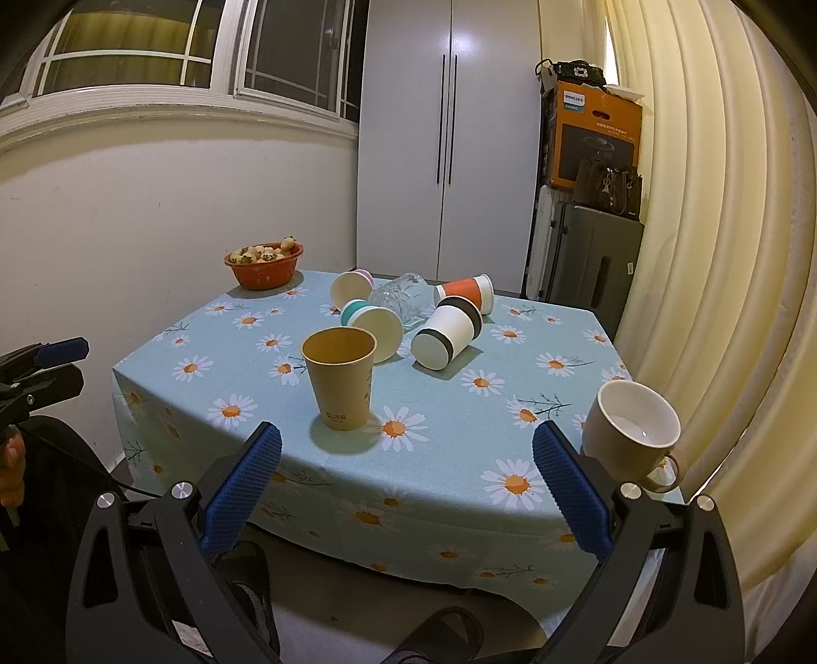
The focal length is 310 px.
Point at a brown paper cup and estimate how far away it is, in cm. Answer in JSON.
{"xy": [336, 397], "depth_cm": 27.8}
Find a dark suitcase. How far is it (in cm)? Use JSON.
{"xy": [594, 247], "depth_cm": 104.9}
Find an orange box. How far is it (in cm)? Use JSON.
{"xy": [591, 123], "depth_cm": 96.3}
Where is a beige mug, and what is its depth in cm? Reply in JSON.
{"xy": [622, 443], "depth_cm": 20.8}
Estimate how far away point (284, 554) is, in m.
0.513
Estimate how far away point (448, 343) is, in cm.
37.9
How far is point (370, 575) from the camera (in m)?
0.496
